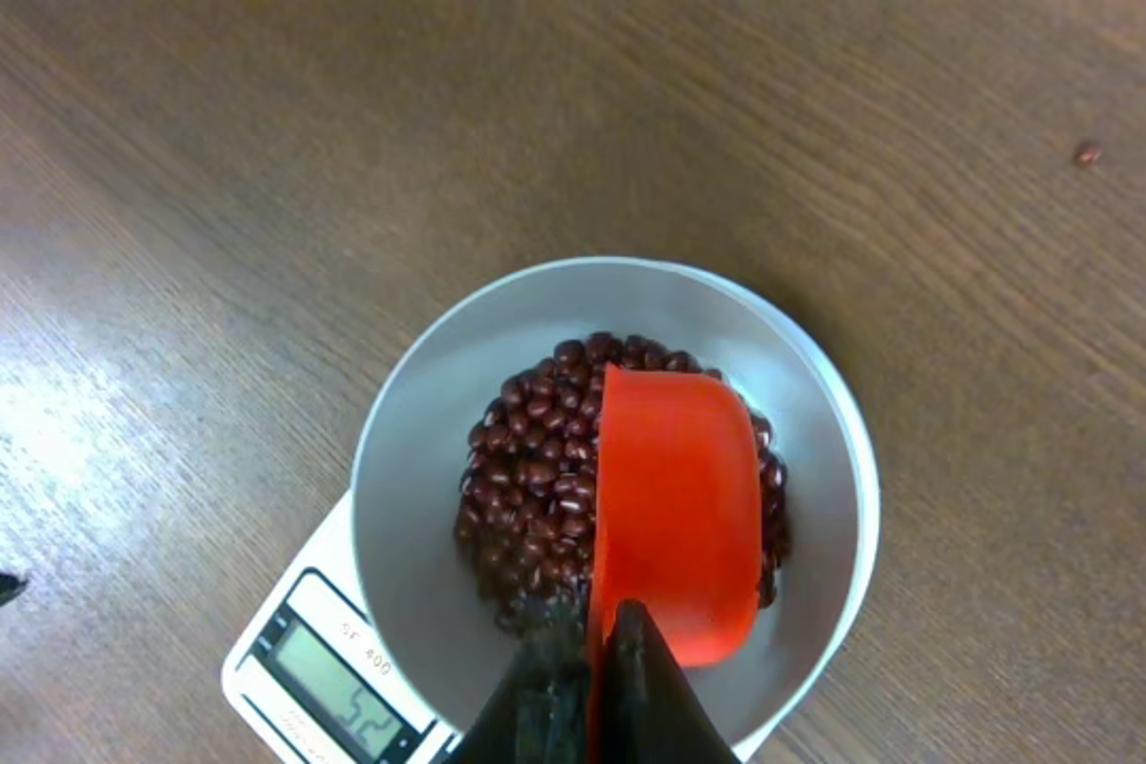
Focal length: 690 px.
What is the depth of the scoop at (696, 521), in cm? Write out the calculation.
Actual size ≈ 2.7 cm
Edges: (596, 515), (759, 525)
Size in the image = √((759 − 596)² + (525 − 515)²) = 163 px
Distance = focal length × actual size / size in the image = 690 × 2.7 / 163 = 11.4 cm
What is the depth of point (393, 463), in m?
0.177
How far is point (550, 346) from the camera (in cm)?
20.0
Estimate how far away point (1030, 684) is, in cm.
21.3
